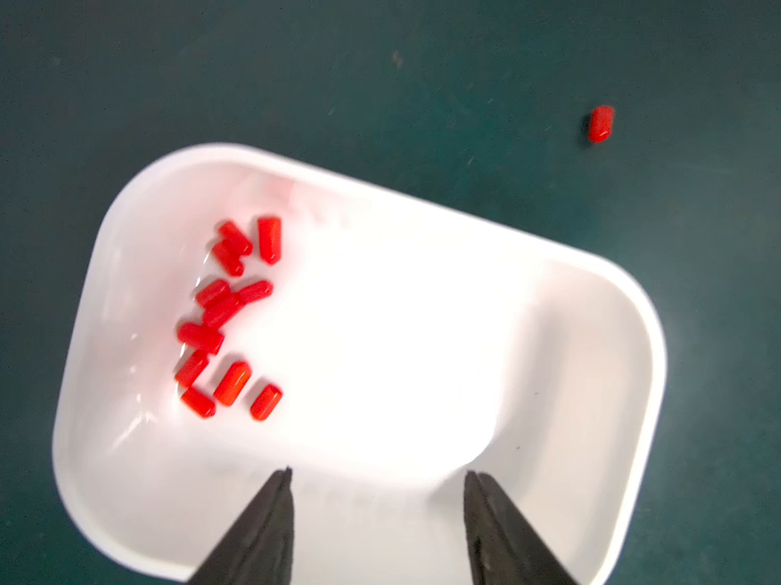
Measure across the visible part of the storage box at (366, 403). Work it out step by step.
Real size ≈ 25.1 cm
Opposite edges: (73, 330), (643, 472)
Apparent size = √((643 - 73)² + (472 - 330)²) = 587 px
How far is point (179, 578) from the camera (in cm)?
15.5
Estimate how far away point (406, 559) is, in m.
0.204
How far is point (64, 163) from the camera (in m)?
0.184
